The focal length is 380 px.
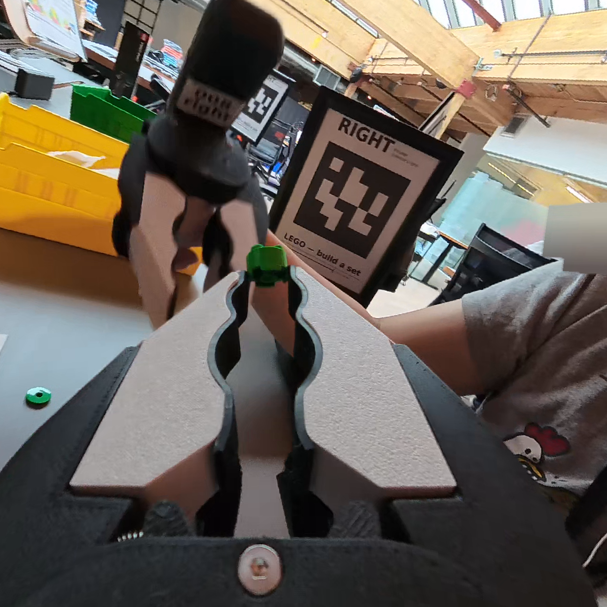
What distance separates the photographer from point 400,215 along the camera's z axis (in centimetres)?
66.6

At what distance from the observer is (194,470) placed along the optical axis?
0.219 feet

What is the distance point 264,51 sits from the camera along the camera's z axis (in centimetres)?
20.8

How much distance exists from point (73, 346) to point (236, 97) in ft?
0.80

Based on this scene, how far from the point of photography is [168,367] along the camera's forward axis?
86 mm

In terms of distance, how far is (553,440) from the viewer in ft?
1.16

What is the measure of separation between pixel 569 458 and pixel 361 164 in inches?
19.37

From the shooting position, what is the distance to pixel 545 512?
64 mm

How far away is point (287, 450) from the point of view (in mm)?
349

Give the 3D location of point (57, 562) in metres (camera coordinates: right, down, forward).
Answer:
(-0.036, 0.037, 0.051)

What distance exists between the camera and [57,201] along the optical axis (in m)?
0.40

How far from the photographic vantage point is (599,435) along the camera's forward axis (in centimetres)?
33.7

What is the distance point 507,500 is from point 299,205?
662 mm

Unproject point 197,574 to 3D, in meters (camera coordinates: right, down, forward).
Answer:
(-0.014, 0.036, 0.048)

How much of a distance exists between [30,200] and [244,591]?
478 mm

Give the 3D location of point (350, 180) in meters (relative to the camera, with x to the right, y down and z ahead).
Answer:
(0.073, -0.212, 0.658)
